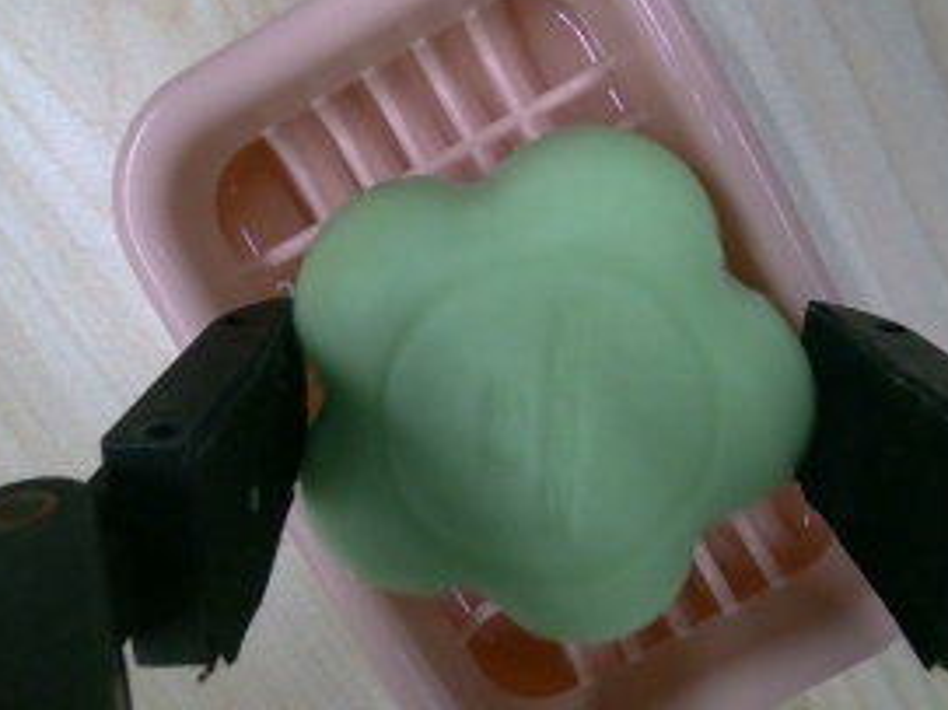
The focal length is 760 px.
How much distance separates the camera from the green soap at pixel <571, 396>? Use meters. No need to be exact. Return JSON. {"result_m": 0.07}
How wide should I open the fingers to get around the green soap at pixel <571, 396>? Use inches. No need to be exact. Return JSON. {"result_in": 2}
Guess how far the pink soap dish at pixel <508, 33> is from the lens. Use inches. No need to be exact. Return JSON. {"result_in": 5}
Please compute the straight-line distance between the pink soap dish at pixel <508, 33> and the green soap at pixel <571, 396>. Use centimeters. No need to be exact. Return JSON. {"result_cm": 7}
